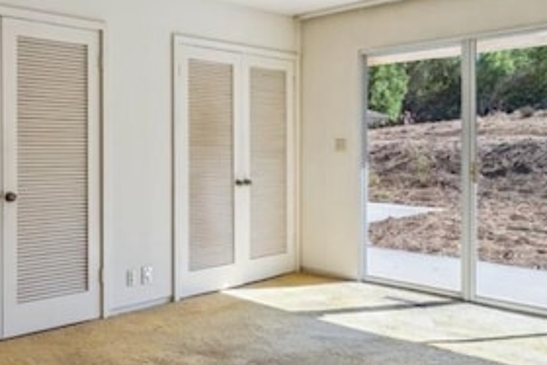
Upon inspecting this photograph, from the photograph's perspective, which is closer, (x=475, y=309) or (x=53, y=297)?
(x=53, y=297)

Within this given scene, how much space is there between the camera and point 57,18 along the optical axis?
3916 mm

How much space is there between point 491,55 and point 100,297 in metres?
3.53

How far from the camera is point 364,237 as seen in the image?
565cm

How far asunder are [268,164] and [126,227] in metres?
1.67

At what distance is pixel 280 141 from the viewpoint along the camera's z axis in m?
5.76

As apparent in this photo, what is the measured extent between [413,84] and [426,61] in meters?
0.23

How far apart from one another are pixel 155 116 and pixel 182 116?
264 millimetres

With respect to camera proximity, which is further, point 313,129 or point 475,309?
point 313,129

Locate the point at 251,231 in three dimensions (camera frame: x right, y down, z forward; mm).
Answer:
(-225, 436, 5524)

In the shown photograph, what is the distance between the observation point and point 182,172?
15.9ft

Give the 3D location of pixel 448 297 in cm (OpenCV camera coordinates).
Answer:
(139, 92, 517)

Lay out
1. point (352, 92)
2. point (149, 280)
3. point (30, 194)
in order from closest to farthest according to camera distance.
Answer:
point (30, 194) → point (149, 280) → point (352, 92)

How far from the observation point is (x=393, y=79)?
544 cm

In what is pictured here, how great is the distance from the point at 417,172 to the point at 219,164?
1.69m

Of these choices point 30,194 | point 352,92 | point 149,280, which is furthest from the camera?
point 352,92

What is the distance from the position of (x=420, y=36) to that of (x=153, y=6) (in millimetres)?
2248

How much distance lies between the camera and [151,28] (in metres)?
4.56

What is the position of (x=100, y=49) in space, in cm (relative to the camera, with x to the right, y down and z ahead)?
(-125, -96, 418)

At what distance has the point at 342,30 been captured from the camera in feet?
18.4

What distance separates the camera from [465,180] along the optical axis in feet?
16.4

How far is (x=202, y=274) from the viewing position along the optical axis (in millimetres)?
5068
